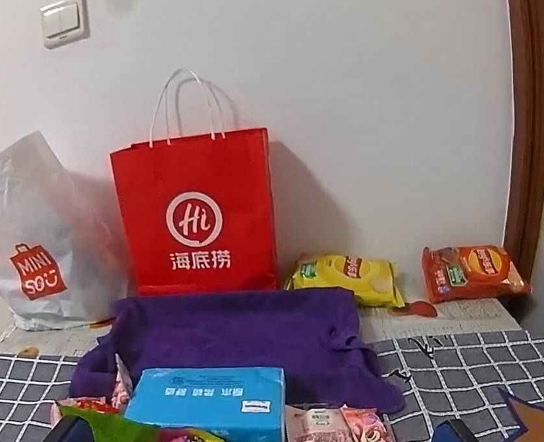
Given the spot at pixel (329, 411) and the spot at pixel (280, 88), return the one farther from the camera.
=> spot at pixel (280, 88)
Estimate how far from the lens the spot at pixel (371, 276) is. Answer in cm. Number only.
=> 62.6
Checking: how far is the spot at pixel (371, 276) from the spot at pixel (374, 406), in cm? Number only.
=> 26.8
